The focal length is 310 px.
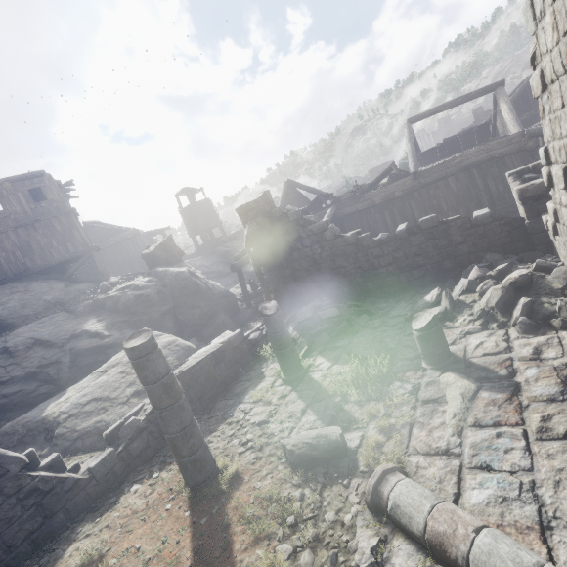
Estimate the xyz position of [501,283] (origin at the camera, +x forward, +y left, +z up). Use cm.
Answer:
(751, -524, 0)

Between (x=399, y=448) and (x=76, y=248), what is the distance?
2305 cm

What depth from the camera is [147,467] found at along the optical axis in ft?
24.2

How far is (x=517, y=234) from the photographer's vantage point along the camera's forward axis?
31.7 feet

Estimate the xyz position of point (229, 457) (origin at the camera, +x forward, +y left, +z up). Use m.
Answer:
(6.73, 1.14, -3.64)

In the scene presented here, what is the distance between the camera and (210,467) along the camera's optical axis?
6003 millimetres

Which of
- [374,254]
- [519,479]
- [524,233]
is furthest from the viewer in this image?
[374,254]

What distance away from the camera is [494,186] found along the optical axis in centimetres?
1448

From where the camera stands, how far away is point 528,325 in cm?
660

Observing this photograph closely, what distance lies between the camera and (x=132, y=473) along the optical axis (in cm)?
730

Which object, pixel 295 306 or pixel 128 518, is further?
pixel 295 306

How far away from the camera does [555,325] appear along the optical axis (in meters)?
6.31

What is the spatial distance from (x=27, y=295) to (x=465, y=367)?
22.1 m

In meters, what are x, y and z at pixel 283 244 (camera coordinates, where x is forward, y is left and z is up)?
(13.65, -0.02, 1.71)

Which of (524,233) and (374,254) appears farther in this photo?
(374,254)

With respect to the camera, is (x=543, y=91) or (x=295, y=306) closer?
(x=543, y=91)

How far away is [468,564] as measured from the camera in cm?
324

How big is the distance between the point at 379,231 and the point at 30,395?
57.9 ft

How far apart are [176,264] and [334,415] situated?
16518 millimetres

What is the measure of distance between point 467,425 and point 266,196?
11328 millimetres

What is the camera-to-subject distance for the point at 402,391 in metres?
6.56

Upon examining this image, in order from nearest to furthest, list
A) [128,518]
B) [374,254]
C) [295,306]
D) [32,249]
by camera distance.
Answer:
[128,518] → [374,254] → [295,306] → [32,249]

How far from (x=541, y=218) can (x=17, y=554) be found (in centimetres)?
1417
